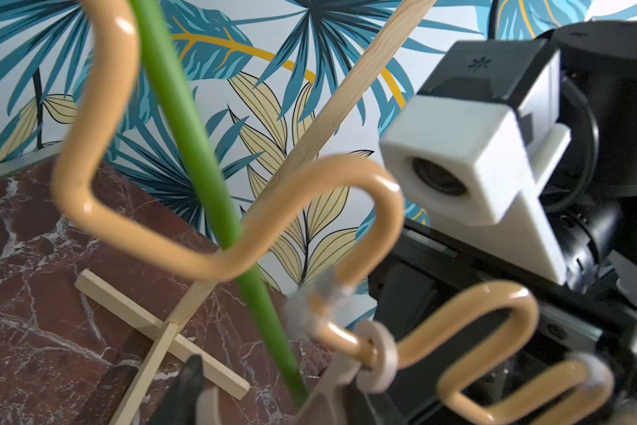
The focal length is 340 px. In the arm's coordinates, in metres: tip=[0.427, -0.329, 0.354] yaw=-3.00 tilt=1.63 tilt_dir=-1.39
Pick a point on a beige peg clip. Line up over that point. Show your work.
Beige peg clip: at (312, 418)
Going straight down, the gripper lands at: (272, 366)
Gap right in the picture ~ 0.009 m
Gap up in the picture ~ -0.013 m
Picture right, in the arm's axes = (cos(yaw), sin(yaw)) = (cos(-3.00), sin(-3.00)) = (-0.990, -0.141)
Picture up, in the arm's axes = (-sin(yaw), cos(yaw)) = (0.141, -0.990)
Move = gap right * picture right + gap up * picture up = 0.009 * (-0.990, -0.141) + (-0.013) * (0.141, -0.990) = (-0.011, 0.012) m
Target = tip + move = (0.427, -0.329) + (-0.011, 0.012) = (0.416, -0.317) m
Length of the move = sqrt((-0.011)**2 + 0.012**2) = 0.016 m
Lined up already (within 0.02 m)? 0.016 < 0.02, so yes
